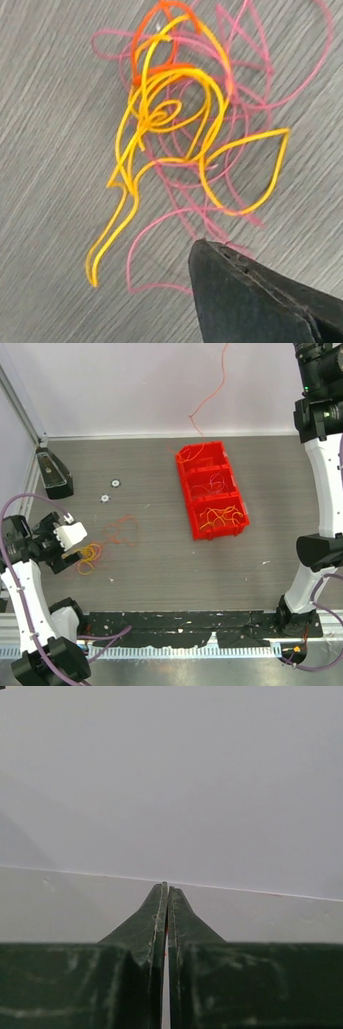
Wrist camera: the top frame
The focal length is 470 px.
Answer this for the image: the spot at (x=193, y=68) closer to the camera than the spot at (x=231, y=293)?
A. No
B. Yes
=> A
20 inches: is the spot at (x=183, y=162) farther than that from the camera?
A. No
B. Yes
=> A
depth of the spot at (x=162, y=178)
A. 15 inches
B. 11 inches
=> B
